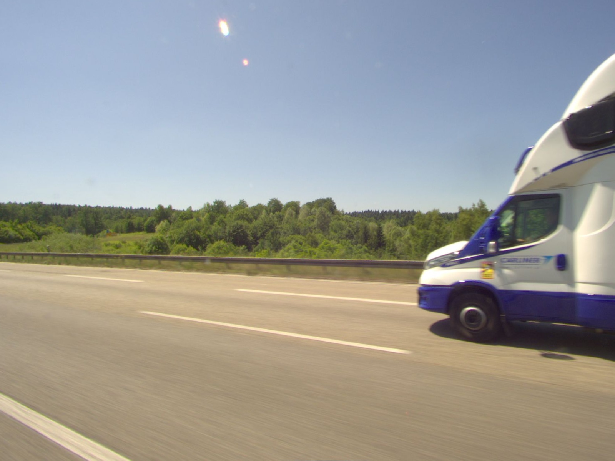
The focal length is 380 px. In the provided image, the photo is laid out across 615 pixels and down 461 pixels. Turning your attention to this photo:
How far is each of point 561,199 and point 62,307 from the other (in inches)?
402

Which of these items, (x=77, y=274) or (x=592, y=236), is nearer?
(x=592, y=236)

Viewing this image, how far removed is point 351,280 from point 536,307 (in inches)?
403

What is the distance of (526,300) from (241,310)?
18.4 ft

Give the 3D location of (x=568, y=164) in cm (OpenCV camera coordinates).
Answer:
(372, -90, 524)

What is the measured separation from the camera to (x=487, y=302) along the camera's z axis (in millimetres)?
5353

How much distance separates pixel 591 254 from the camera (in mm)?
4712

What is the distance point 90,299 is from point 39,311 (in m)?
1.74

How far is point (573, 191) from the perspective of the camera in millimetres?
4932

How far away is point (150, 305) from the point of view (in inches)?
360

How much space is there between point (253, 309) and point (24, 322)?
4.30 m

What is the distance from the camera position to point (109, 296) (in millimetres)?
10860

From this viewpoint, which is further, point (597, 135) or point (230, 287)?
point (230, 287)

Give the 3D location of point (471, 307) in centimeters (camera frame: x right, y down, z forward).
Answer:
(250, 114, 564)

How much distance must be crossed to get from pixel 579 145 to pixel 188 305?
827 cm

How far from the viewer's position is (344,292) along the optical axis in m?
11.3

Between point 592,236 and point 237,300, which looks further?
point 237,300

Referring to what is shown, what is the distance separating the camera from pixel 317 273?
16.4m

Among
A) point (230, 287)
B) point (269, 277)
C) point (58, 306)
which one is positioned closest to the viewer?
point (58, 306)

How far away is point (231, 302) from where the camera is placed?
940cm

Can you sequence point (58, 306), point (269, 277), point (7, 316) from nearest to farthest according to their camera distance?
point (7, 316) → point (58, 306) → point (269, 277)

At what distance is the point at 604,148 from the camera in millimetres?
4617

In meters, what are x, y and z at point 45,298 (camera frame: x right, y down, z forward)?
(-7.06, 1.77, 10.50)
